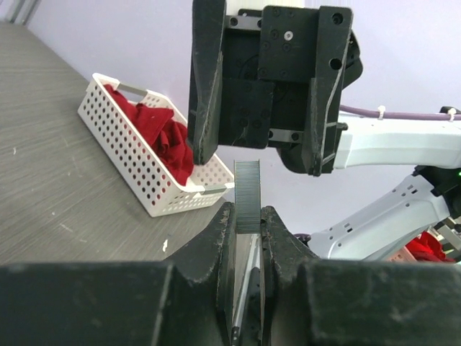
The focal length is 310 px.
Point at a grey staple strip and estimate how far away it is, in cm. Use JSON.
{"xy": [246, 167], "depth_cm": 15.5}
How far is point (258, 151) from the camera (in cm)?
74.9
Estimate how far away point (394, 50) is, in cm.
63.9
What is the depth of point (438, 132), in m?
0.360
